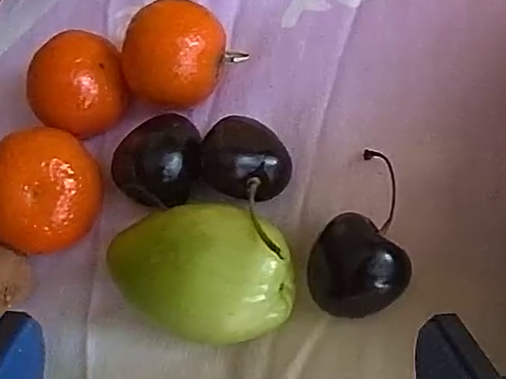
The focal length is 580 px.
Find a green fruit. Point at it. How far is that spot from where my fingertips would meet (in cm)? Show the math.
Where the fingertips would meet: at (229, 320), depth: about 12.9 cm
Green fruit: at (195, 268), depth: about 14.7 cm
Ahead = object depth - fingertip depth = 14.7 - 12.9 = 1.8 cm
Right of the fingertips: about -0.9 cm
Down from the fingertips: about -0.9 cm
Distance = sqrt(ahead^2 + right^2 + down^2) = sqrt(1.8^2 + (-0.9)^2 + (-0.9)^2) = 2.2 cm
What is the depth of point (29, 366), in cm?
10.4
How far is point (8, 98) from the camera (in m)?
0.223
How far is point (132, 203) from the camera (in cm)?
19.0
